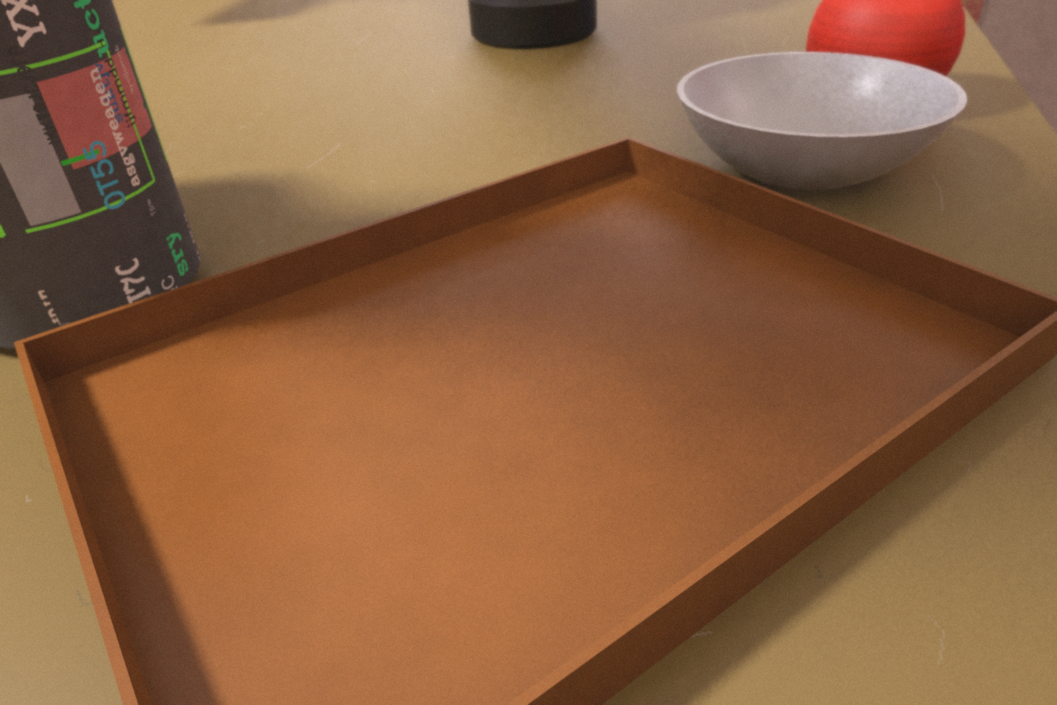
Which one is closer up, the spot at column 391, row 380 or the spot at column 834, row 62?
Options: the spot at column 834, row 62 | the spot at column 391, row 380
the spot at column 391, row 380
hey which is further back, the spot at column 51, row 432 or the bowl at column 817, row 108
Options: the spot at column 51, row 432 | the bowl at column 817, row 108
the bowl at column 817, row 108
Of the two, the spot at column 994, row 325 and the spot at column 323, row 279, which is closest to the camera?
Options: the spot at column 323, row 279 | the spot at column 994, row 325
the spot at column 994, row 325
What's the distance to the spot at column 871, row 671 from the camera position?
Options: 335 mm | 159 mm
159 mm
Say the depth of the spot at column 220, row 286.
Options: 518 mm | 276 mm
276 mm
